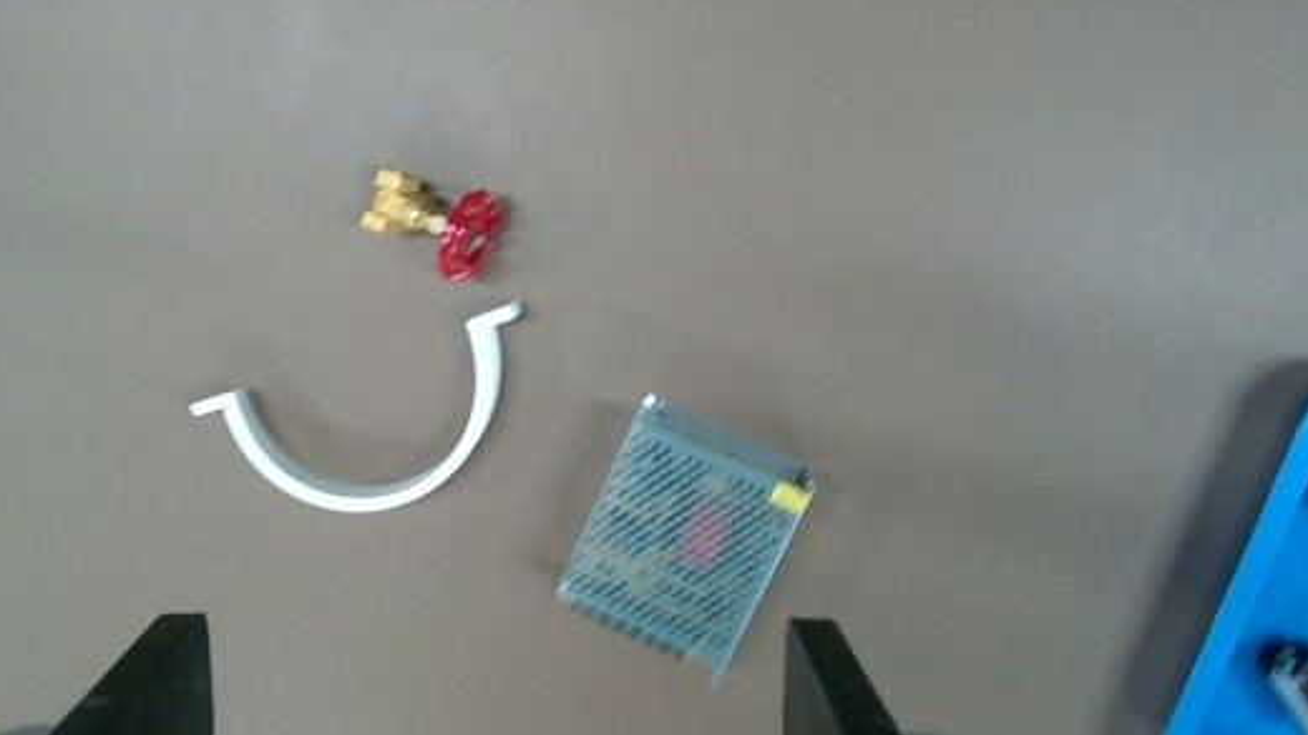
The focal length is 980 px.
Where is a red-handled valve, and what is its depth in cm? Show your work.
Pixel: (403, 210)
Endpoints: (376, 188), (495, 248)
Size in the image = sqrt((495 - 376)**2 + (248 - 188)**2) = 133 px
Actual size ~ 7.3 cm
Depth = focal length * actual size / size in the image = 980 * 7.3 / 133 = 53.8 cm
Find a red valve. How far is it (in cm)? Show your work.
Pixel: (476, 222)
Endpoints: (447, 278), (490, 193)
Size in the image = sqrt((490 - 447)**2 + (278 - 193)**2) = 95 px
Actual size ~ 5.1 cm
Depth = focal length * actual size / size in the image = 980 * 5.1 / 95 = 52.6 cm
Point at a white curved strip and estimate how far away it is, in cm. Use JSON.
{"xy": [318, 492], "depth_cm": 56.7}
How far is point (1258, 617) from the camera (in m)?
0.530
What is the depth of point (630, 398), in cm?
55.7
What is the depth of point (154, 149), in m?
0.571
